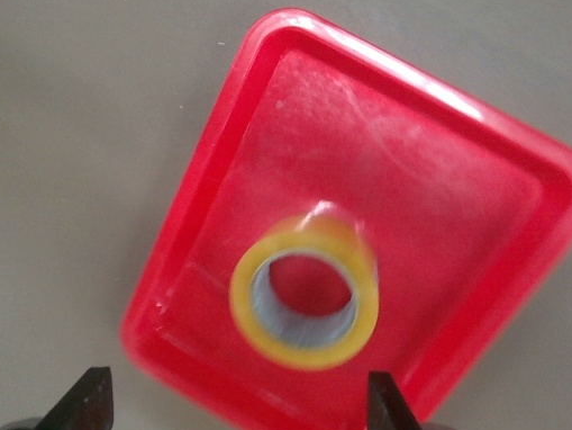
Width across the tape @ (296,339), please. 11.2 cm.
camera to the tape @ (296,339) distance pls 35.0 cm.
